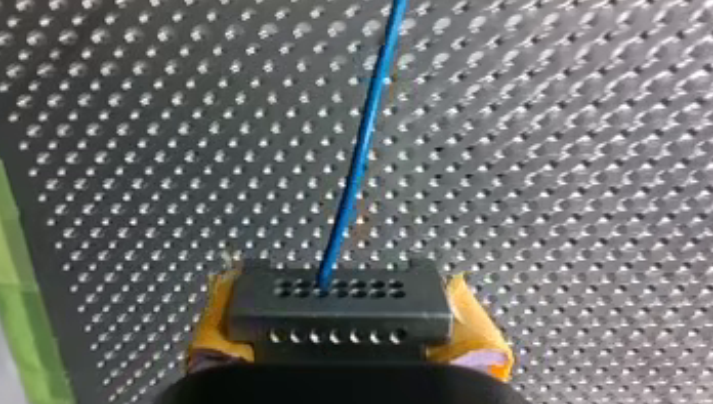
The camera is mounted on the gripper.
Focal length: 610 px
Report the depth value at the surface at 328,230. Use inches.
approximately 16.8 in

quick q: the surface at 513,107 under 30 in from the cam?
yes

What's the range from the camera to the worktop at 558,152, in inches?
approximately 15.5 in

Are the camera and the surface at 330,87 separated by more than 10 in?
yes

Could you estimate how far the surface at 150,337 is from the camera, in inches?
approximately 19.1 in

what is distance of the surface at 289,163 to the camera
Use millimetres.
approximately 400 mm

